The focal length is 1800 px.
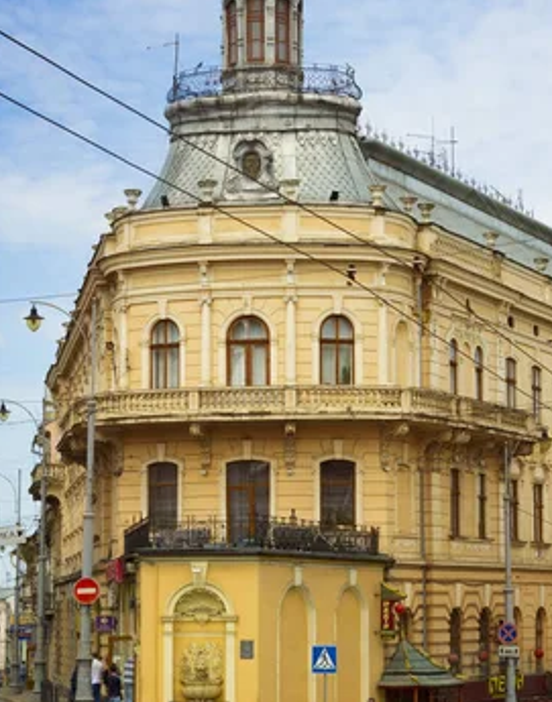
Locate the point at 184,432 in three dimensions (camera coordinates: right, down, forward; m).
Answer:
(-2.34, 2.08, 46.04)

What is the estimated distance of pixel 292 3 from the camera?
51.5 meters

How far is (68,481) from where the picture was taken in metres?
69.4

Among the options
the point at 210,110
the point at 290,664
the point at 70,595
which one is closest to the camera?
the point at 290,664

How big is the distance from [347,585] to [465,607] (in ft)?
22.7

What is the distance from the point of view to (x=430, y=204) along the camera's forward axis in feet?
156

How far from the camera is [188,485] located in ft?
152

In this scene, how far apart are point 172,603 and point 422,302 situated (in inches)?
459

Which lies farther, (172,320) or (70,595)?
(70,595)

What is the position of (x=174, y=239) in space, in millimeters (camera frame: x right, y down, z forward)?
(-2616, -2879, 46199)

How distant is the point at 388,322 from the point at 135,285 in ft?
21.9

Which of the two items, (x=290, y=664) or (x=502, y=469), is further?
(x=502, y=469)

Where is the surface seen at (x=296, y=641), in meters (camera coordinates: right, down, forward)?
(0.47, 6.75, 41.80)

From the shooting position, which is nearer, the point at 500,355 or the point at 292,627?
the point at 292,627

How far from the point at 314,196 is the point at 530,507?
14.1 m

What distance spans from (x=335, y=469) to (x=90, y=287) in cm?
1087

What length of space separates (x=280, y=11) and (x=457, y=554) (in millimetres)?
16188

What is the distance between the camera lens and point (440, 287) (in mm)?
48714

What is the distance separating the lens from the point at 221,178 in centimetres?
4863

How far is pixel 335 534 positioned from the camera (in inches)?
1781

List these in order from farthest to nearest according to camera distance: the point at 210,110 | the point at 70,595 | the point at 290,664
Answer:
the point at 70,595 → the point at 210,110 → the point at 290,664

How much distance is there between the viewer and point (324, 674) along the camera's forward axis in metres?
41.5

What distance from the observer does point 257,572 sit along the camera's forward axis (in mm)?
40415
